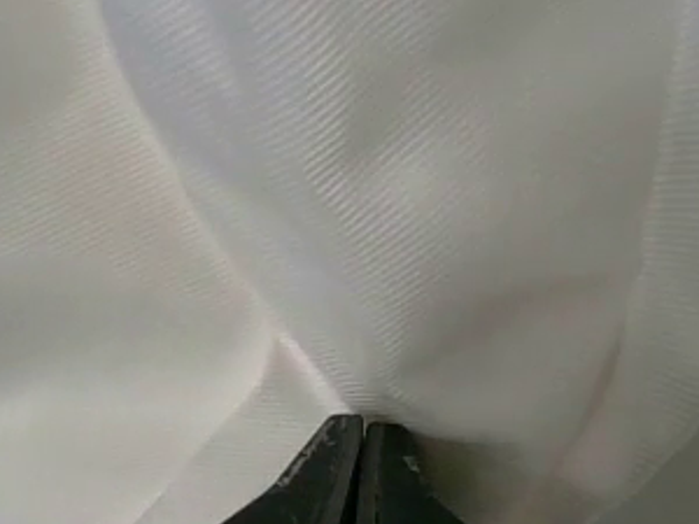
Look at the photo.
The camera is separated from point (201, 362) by 186 mm.
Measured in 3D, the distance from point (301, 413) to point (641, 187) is 72 mm.
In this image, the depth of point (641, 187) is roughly 143 mm.
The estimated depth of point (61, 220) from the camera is 200 mm.
